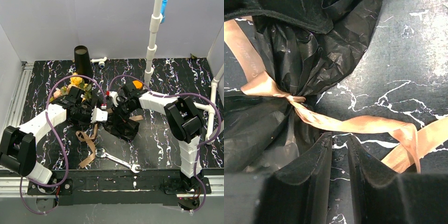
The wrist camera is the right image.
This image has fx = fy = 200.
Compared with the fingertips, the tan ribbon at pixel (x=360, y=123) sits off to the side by 2.0 cm to the right.
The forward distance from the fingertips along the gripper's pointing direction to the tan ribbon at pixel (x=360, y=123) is 3.3 cm.
